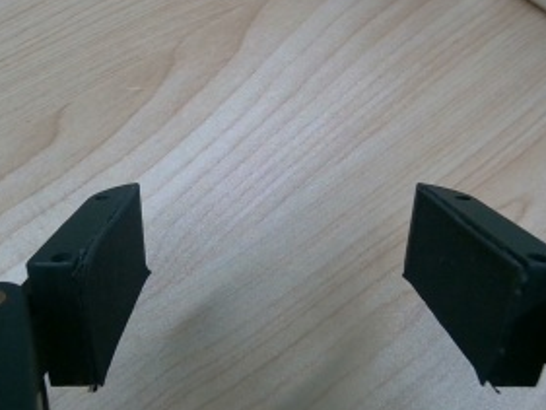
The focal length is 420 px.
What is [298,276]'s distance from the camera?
12.7 cm

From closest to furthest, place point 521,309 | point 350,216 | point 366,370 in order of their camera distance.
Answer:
point 521,309 < point 366,370 < point 350,216

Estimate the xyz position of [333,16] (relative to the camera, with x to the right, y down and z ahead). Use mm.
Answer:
(25, -81, 183)

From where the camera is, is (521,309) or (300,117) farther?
(300,117)

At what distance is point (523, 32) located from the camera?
0.18 metres

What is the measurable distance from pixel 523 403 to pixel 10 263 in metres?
0.15

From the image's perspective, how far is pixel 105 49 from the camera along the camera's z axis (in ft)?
0.56

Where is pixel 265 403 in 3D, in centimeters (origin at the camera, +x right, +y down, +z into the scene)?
(-0.2, 5.2, 11.1)

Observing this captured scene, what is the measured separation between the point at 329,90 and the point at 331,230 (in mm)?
58

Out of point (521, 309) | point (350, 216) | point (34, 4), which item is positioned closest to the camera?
point (521, 309)

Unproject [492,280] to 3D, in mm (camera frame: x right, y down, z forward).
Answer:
(39, 13, 77)

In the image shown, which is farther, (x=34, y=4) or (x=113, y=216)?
(x=34, y=4)

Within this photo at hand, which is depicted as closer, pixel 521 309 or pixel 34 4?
pixel 521 309

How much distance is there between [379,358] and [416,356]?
0.01 meters

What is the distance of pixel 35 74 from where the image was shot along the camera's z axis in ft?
0.53

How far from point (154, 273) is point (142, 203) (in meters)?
0.03

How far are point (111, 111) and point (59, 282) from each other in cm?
10.3

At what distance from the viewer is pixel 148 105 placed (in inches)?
6.13

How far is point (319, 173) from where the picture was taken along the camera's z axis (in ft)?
0.47

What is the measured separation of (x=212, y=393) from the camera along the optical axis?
0.365 feet

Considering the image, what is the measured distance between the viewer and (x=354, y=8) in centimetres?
18.5

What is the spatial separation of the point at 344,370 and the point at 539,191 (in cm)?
8.9

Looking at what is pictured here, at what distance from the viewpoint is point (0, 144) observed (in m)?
0.14
